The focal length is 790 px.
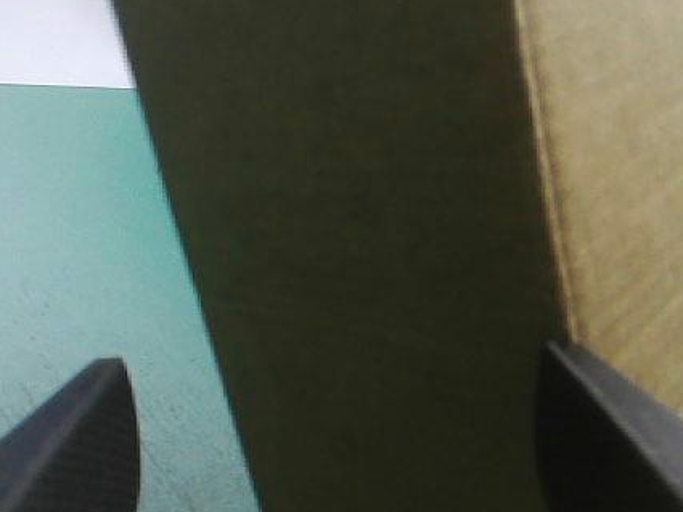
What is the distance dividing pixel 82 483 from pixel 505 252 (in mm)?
66

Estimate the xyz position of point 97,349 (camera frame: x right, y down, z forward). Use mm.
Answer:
(-153, 58, 501)

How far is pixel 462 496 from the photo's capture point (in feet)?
0.481

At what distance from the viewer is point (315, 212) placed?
0.142m

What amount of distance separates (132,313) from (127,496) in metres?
0.445

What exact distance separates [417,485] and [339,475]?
0.069ft

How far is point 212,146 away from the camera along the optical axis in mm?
152

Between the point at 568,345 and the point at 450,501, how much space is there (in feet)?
0.154

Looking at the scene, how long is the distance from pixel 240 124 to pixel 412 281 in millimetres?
43

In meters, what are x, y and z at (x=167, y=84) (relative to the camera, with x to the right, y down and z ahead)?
(-0.034, -0.034, 0.153)

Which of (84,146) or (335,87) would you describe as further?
(84,146)

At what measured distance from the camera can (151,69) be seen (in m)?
0.155

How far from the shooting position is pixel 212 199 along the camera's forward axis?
15.9 cm

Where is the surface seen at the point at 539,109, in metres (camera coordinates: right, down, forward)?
(0.027, -0.020, 0.109)

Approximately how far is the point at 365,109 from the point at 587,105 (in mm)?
34

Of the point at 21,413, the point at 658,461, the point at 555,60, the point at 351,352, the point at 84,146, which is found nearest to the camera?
the point at 658,461

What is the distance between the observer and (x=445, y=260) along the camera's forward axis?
128 mm

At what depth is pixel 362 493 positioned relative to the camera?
0.166m

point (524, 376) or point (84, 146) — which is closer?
point (524, 376)

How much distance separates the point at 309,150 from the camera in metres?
0.137

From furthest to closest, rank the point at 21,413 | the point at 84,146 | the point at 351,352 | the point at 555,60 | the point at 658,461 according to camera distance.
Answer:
1. the point at 84,146
2. the point at 21,413
3. the point at 351,352
4. the point at 555,60
5. the point at 658,461

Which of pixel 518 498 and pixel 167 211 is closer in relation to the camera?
pixel 518 498

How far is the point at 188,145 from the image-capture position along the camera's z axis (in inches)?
6.16
